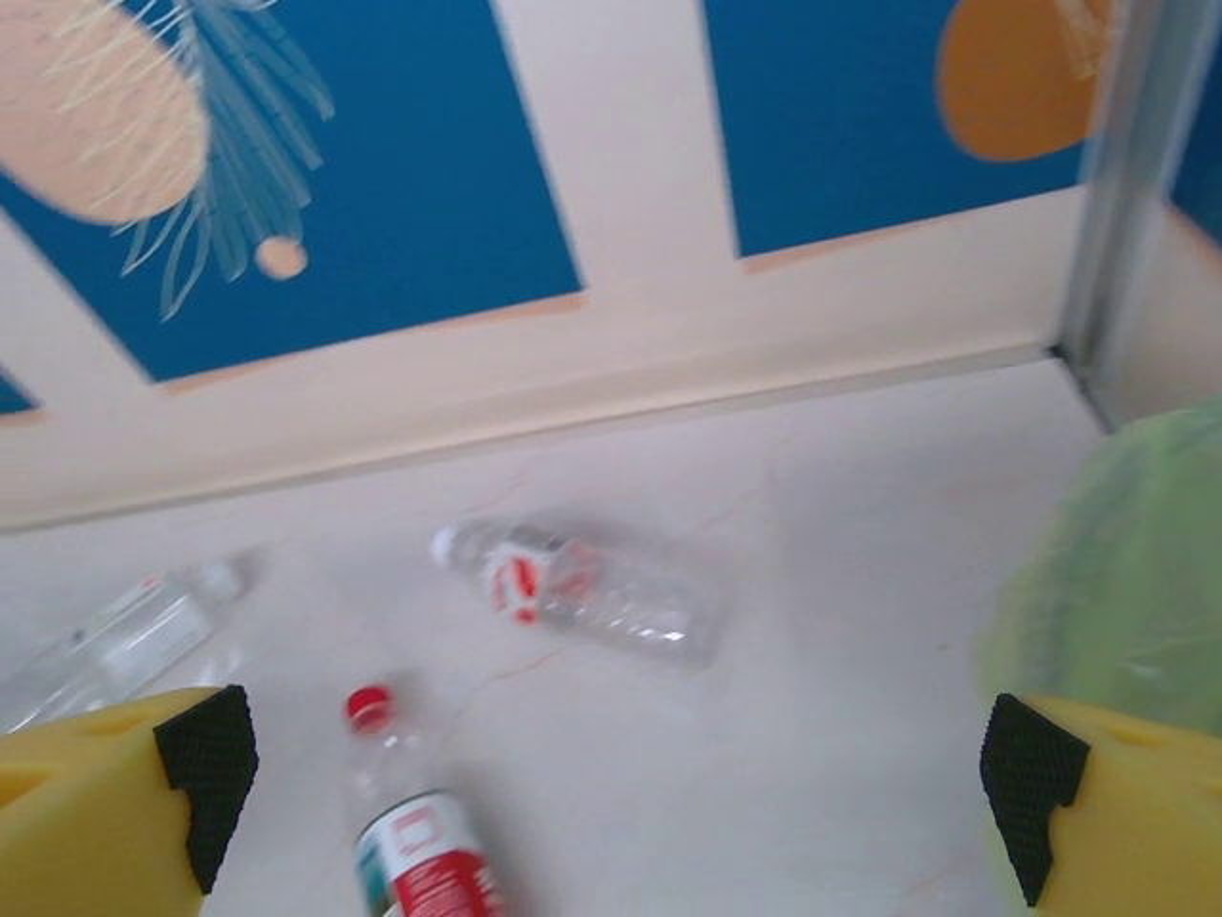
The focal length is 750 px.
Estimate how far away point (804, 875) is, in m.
0.40
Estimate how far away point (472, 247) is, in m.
0.58
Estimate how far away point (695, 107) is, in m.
0.51
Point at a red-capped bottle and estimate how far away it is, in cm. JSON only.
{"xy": [411, 822], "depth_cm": 40.9}
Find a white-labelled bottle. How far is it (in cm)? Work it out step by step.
Pixel: (126, 640)
Endpoints: (103, 608), (154, 679)
Size in the image = sqrt((154 - 103)^2 + (679 - 608)^2) = 87 px
Actual size: about 7.1 cm
Distance from the camera = focal length * actual size / size in the image = 750 * 7.1 / 87 = 61.2 cm
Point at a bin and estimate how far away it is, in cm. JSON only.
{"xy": [1127, 574], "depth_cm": 20.8}
